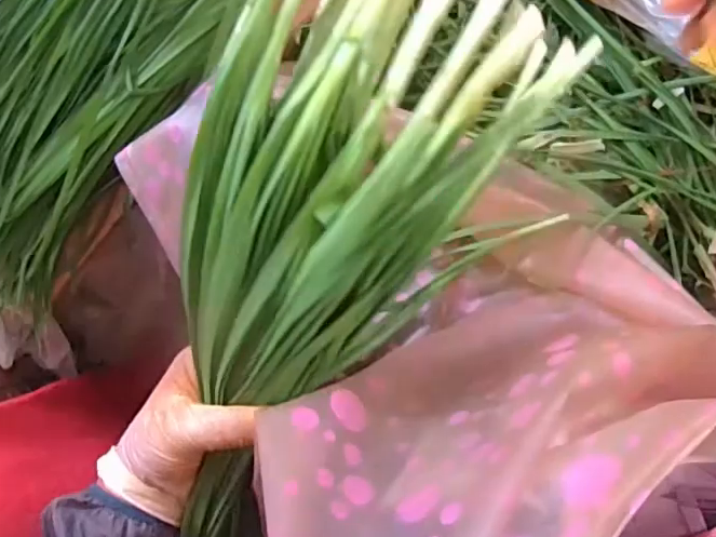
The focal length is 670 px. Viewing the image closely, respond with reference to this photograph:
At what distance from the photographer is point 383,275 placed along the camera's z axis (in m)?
0.300

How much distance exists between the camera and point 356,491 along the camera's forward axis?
0.259 m

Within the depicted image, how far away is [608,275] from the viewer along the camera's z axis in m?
0.424

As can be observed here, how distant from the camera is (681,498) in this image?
207mm

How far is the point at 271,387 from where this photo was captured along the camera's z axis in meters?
0.320

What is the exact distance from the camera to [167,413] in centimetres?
32.1

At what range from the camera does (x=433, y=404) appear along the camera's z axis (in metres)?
0.331

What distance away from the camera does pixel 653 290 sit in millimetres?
414
